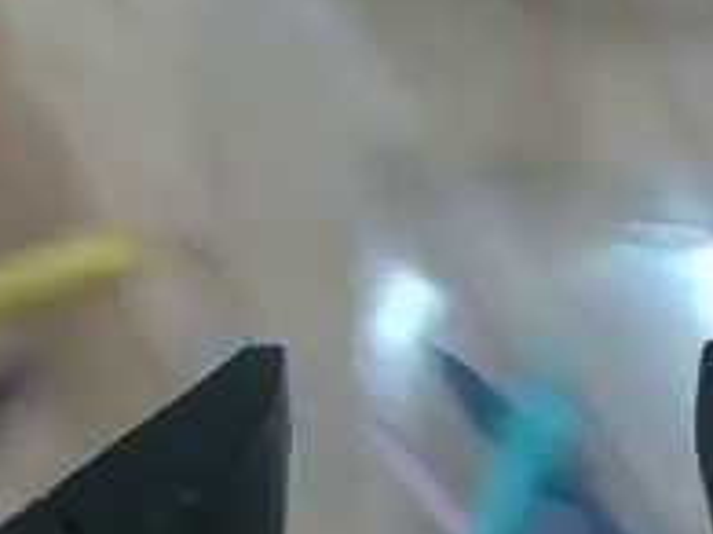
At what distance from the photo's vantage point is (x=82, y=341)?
32.8cm

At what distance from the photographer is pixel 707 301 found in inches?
11.31

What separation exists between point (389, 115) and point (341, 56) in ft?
0.077

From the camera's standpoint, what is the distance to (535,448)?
0.862 feet

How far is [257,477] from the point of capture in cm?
8.9

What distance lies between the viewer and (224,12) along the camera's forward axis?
0.346 meters

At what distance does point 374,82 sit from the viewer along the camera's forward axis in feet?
1.073

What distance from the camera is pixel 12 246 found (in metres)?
0.342

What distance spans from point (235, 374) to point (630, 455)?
201 mm

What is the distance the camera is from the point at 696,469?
0.277 meters

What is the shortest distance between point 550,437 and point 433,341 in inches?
1.90

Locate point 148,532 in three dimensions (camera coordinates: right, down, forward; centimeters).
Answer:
(-1.2, 1.5, 7.1)

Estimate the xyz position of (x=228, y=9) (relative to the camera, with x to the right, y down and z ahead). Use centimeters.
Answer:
(-3.7, -7.6, 34.6)

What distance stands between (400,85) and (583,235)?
0.219 ft

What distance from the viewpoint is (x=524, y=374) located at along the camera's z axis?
29.3cm

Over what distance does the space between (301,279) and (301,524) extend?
0.063 metres

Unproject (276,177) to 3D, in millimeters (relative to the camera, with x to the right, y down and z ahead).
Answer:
(-22, -25, 327)

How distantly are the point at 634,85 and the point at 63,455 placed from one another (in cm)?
17.9
